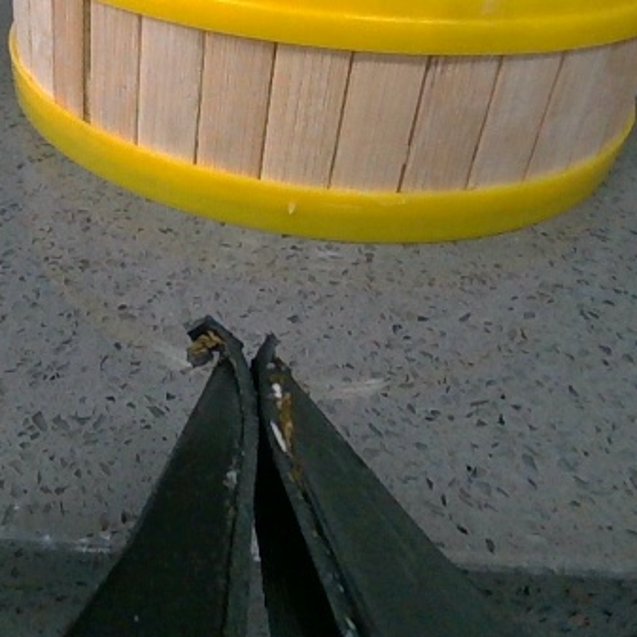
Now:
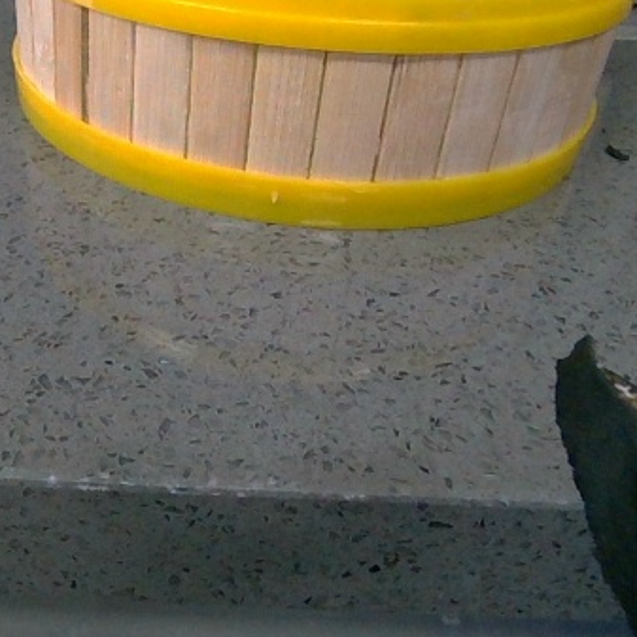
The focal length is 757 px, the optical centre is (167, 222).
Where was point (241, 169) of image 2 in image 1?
[255, 176]
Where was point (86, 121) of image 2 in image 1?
[87, 121]
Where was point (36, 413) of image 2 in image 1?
[30, 459]
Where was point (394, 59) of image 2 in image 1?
[427, 61]
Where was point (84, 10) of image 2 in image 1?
[85, 0]
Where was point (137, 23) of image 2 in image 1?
[143, 16]
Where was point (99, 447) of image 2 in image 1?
[99, 500]
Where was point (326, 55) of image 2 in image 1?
[352, 56]
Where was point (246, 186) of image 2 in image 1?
[261, 195]
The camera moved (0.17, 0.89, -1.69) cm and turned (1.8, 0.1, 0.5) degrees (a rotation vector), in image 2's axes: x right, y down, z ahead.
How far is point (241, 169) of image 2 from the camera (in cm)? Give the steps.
In image 1: (255, 176)
Lens distortion: small
Corrected for the turn = (255, 176) rotated by (-1.8, -0.1, -0.5) degrees = (253, 199)
Shift in y = 199 - 169 = 30 px
Pixels from centre = 199 - 222 = -23 px
Depth = (focal length * move down - pixels from centre * move ahead) / shift = (757 * 0.89 - (-23) * (-1.69)) / 30 = (673.73 - 38.87) / 30 = 634.86 / 30 = 21.2 cm
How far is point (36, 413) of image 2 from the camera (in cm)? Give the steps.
In image 1: (30, 459)
Lens distortion: small
Corrected for the turn = (30, 459) rotated by (-1.8, -0.1, -0.5) degrees = (29, 487)
Shift in y = 487 - 413 = 74 px
Pixels from centre = 487 - 222 = 265 px
Depth = (focal length * move down - pixels from centre * move ahead) / shift = (757 * 0.89 - 265 * (-1.69)) / 74 = (673.73 - (-447.85)) / 74 = 1121.58 / 74 = 15.2 cm
